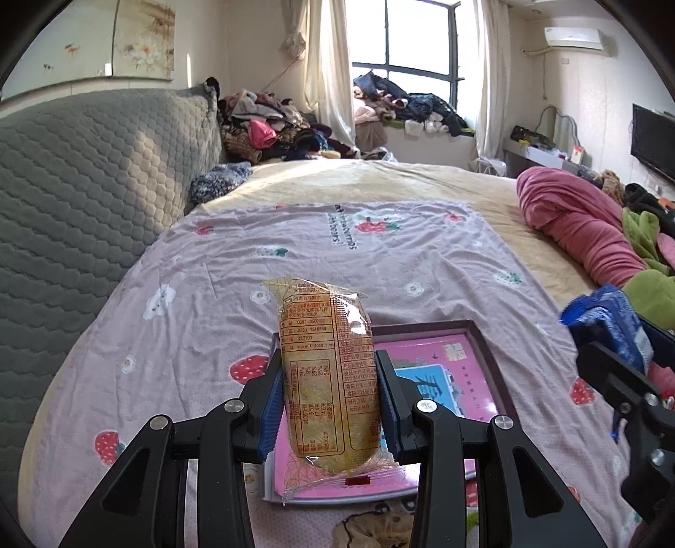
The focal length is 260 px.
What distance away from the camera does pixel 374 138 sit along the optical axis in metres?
2.229

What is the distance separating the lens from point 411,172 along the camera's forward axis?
1.179 metres

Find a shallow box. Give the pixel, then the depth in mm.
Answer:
[470,361], 338 mm

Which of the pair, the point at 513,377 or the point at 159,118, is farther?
the point at 159,118

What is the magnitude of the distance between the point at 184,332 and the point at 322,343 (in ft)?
1.231

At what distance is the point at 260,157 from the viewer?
1.434 meters

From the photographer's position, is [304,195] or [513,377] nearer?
[513,377]

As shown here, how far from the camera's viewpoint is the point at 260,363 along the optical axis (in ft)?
1.151

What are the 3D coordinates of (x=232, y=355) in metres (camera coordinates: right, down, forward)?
(-0.150, 0.099, 0.358)

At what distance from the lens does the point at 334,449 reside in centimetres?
8.7

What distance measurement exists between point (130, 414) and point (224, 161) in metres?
1.438

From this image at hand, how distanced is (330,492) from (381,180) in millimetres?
1100

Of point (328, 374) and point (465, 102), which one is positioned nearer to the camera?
point (328, 374)

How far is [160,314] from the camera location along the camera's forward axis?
411 millimetres

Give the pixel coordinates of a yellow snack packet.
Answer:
[324, 371]

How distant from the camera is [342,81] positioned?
1.779 meters

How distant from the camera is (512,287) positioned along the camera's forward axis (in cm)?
46.0

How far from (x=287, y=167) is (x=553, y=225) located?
1263 millimetres

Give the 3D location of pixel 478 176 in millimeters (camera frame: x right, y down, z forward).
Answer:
(851, -658, 1254)

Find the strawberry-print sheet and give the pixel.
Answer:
(211, 270)
